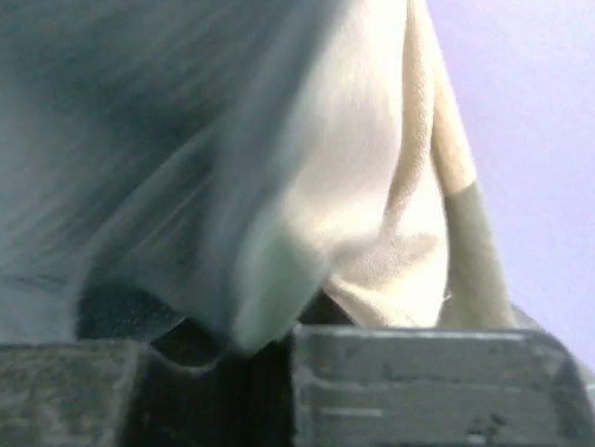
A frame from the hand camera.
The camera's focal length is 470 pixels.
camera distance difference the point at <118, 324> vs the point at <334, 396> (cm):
8.1
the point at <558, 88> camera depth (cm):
56.1
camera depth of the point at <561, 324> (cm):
66.1
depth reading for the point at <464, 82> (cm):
65.6
